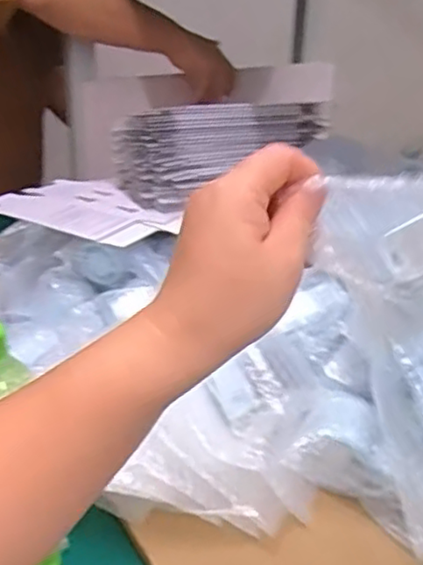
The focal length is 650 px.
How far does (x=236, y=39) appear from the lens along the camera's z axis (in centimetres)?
100.4

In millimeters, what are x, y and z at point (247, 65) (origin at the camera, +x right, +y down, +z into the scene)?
(61, -365, 1061)

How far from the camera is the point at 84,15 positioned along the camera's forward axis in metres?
0.837

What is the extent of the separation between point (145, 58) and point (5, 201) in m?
0.321

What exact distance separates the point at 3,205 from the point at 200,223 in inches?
20.73

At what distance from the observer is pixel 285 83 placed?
1.145 meters

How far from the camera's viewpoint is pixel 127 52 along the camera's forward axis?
37.16 inches

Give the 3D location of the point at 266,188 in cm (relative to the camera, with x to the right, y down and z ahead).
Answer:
(3.0, -5.2, 35.4)

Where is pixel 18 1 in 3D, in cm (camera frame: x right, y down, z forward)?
(-24.0, -35.0, 77.4)

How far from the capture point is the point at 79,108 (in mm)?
1054

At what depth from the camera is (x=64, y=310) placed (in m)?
0.914

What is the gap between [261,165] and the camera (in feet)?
1.124

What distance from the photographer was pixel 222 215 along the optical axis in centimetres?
36.1

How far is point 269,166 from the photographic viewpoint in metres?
0.344
